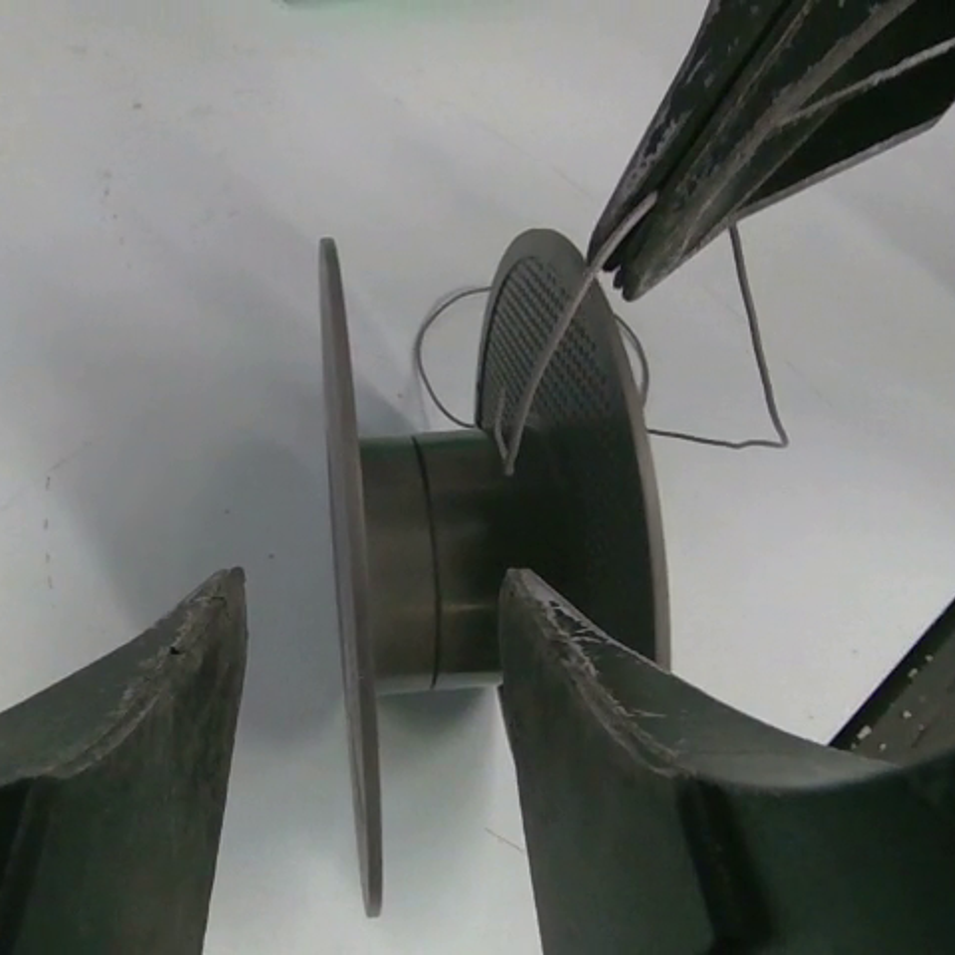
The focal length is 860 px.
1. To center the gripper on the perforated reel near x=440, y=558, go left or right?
Right
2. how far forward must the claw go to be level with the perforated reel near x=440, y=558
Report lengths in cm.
6.5 cm
